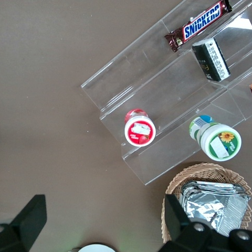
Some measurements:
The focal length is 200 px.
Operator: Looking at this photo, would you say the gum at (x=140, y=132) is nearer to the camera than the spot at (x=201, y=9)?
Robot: Yes
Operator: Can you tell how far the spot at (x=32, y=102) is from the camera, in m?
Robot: Its depth is about 0.507 metres.
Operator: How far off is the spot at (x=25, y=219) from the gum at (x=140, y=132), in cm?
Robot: About 26.8 centimetres apart.
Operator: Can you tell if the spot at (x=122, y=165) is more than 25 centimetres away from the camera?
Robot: Yes
